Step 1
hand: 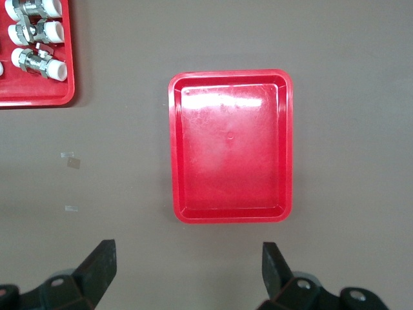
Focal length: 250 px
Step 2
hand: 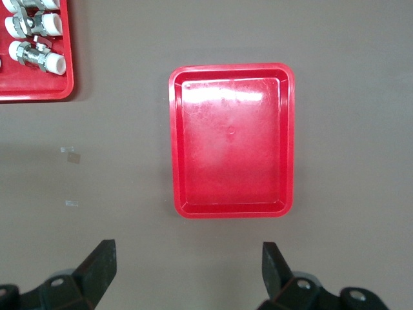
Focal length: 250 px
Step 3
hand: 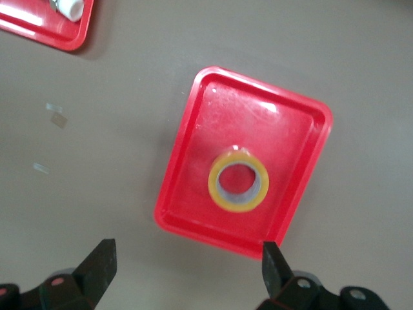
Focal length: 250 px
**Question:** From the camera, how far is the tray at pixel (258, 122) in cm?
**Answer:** 48.5

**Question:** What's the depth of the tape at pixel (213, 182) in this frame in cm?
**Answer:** 46.6

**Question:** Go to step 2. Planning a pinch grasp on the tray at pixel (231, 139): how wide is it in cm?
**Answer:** 26.3

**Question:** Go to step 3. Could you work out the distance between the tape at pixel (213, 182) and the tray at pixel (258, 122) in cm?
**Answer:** 14.4

